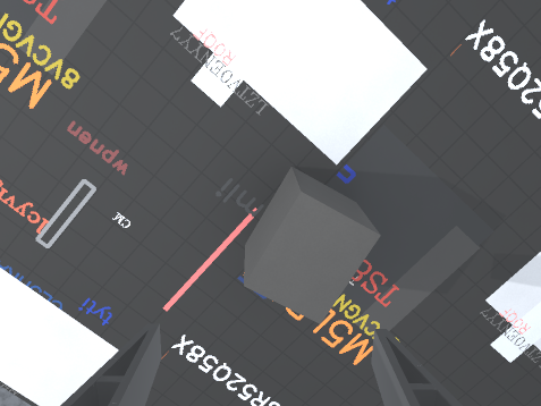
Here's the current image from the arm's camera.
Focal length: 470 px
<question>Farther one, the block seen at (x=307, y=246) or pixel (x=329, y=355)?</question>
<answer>Pixel (x=329, y=355)</answer>
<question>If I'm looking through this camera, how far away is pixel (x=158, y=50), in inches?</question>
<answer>Approx. 7.8 in</answer>
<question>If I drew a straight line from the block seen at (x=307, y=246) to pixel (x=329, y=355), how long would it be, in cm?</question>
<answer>Approx. 9.2 cm</answer>
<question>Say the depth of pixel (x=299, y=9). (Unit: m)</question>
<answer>Approx. 0.196 m</answer>
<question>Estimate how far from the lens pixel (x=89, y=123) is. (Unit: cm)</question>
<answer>Approx. 20.6 cm</answer>
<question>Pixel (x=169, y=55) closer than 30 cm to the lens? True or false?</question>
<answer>True</answer>
